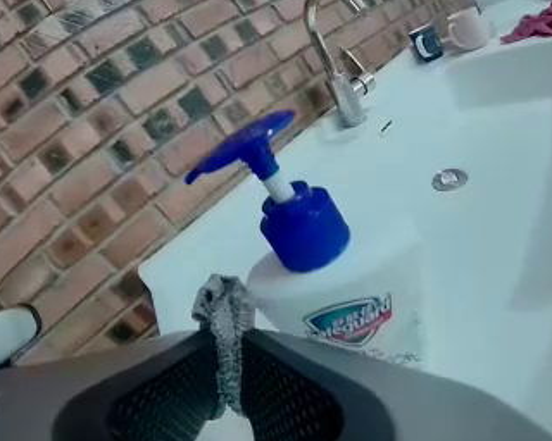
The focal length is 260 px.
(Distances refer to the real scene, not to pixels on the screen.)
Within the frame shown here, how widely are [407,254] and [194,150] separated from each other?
1.324 ft

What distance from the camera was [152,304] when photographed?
0.432m

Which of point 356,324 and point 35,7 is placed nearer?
point 356,324

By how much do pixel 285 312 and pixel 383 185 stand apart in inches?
15.42

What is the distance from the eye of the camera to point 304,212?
3.63 inches

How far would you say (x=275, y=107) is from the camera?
0.487m

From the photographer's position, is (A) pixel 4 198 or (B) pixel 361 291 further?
(A) pixel 4 198

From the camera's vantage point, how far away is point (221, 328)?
10.3cm

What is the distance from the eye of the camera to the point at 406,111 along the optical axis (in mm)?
497

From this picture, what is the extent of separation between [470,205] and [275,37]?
47.6 centimetres

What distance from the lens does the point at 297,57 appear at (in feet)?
1.619

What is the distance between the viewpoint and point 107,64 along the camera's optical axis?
32.4 cm

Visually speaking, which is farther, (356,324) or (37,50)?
(37,50)

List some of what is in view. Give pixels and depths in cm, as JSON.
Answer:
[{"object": "grey fabric scrap", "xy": [223, 326], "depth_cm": 10.3}]

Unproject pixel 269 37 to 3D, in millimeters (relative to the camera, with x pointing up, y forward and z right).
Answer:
(369, 456, -2)

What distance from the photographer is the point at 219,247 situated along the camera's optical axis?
0.411 metres

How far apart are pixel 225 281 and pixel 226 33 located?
0.485 meters

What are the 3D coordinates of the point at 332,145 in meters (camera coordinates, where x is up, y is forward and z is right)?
(0.143, 0.490, 0.110)
